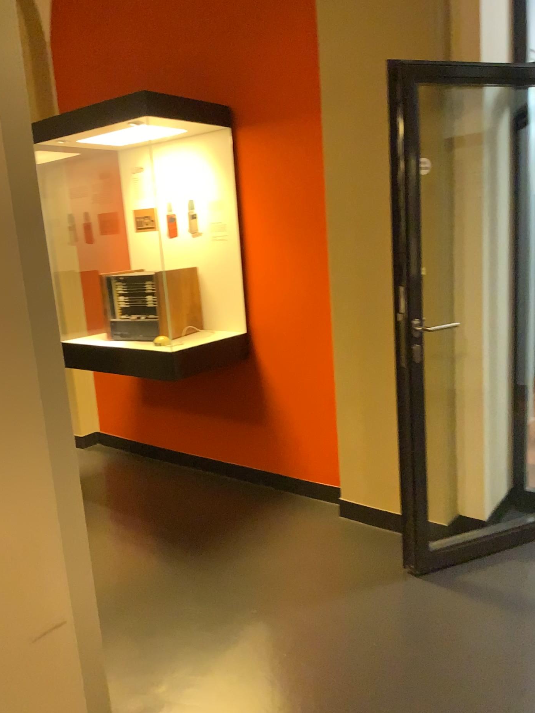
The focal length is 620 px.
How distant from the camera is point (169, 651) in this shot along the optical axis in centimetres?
219

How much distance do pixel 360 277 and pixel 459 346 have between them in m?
0.54

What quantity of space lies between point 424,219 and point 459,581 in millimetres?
1493

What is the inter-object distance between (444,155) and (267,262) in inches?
42.8

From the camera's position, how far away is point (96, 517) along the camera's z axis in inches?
129

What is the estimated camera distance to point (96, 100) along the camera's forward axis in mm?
3794

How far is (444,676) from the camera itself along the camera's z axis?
199 cm

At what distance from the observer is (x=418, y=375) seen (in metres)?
2.44

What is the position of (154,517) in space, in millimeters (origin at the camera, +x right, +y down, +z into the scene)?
(-593, 847, 3247)

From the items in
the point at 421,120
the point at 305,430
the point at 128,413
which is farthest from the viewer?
the point at 128,413

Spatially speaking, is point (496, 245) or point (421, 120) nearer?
point (421, 120)

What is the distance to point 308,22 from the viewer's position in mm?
2823

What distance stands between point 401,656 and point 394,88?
201cm

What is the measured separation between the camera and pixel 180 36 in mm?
3340

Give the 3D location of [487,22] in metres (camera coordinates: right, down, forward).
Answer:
(0.88, -1.34, 2.44)

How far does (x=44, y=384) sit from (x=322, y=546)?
2.06 metres

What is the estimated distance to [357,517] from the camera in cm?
307

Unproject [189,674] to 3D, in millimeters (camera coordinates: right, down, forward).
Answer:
(-261, 1063, 2071)

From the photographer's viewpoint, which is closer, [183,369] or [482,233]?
[482,233]

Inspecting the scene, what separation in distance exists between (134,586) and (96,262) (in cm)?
232

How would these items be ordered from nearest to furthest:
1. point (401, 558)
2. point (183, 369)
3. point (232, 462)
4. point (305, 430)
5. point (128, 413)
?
1. point (401, 558)
2. point (183, 369)
3. point (305, 430)
4. point (232, 462)
5. point (128, 413)

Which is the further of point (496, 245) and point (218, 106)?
point (218, 106)

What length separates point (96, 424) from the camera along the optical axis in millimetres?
4614
